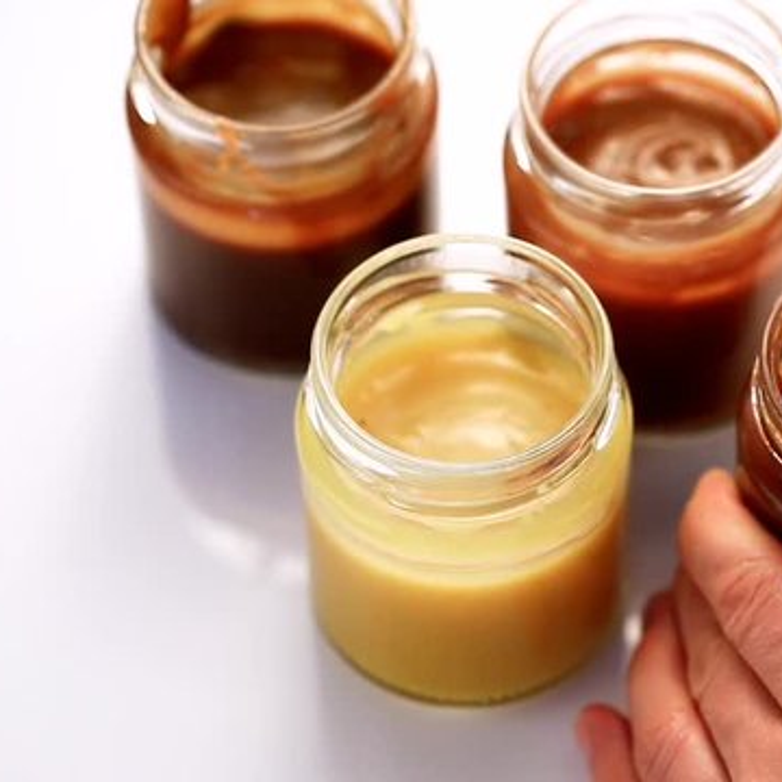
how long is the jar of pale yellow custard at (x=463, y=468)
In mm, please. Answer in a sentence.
Judging from the image, the jar of pale yellow custard at (x=463, y=468) is about 85 mm long.
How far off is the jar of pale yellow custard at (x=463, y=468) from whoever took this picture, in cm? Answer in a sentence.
From where the picture was taken, the jar of pale yellow custard at (x=463, y=468) is about 62.0 cm away.
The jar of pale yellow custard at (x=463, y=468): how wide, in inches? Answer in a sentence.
To fit around the jar of pale yellow custard at (x=463, y=468), the fingers should spread 2.3 in.
